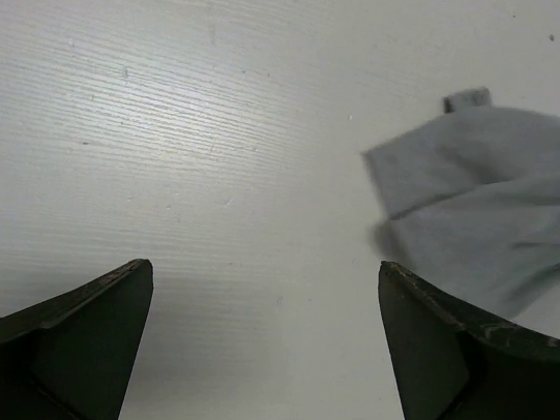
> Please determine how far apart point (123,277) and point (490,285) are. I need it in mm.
approx 360 mm
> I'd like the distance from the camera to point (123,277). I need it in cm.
Point (123,277) sits about 12.3 cm away.
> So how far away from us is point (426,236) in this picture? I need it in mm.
Maybe 336 mm.
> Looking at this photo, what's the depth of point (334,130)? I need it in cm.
I'd say 31.9 cm.
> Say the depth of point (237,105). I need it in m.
The depth is 0.290 m.
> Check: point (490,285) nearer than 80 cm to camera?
yes
